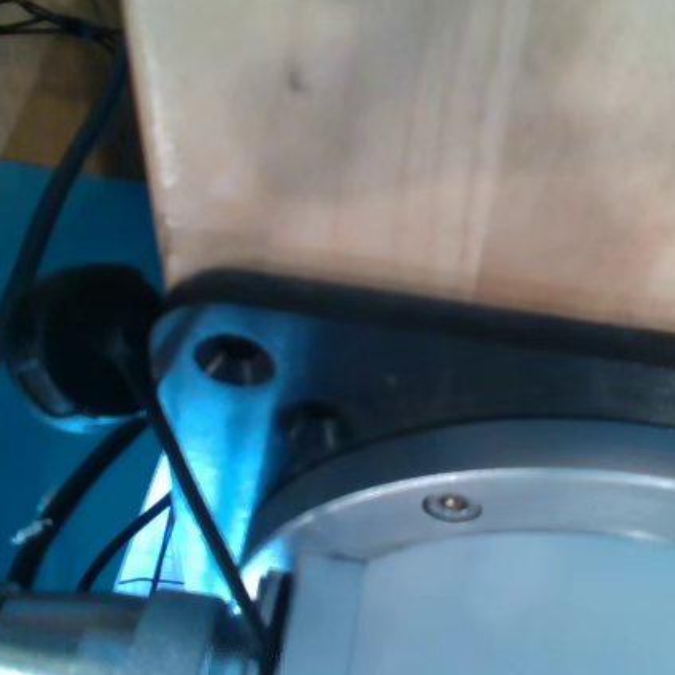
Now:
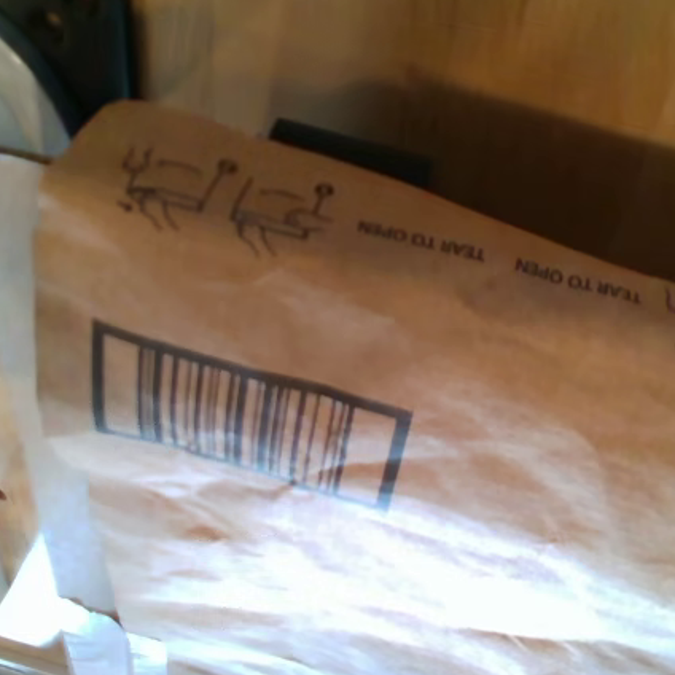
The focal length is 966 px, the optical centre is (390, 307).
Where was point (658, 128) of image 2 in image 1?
out of view
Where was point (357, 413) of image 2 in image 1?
out of view
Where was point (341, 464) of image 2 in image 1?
out of view
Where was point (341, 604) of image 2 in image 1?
out of view
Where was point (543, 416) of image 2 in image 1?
out of view
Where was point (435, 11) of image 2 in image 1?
out of view
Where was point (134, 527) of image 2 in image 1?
out of view
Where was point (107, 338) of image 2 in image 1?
out of view
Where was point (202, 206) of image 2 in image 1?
out of view
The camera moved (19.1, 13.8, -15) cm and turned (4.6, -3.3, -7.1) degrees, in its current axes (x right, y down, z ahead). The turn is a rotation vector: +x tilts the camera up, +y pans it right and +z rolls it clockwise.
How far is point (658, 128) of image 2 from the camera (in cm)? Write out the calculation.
Same point in image 1: out of view, so can't triangulate
Depth by eye ~ 26.6 cm
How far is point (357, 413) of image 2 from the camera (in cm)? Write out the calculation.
Same point in image 1: out of view, so can't triangulate
Depth by eye ~ 21.7 cm
